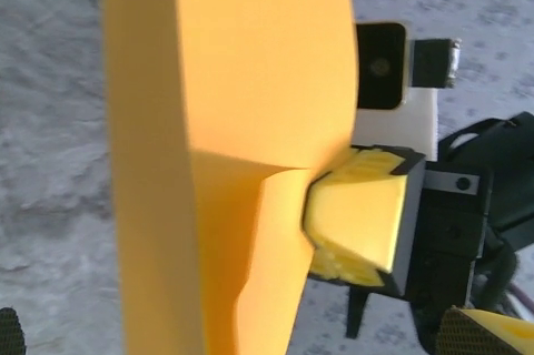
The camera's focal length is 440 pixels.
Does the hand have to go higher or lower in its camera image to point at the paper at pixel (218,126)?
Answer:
up
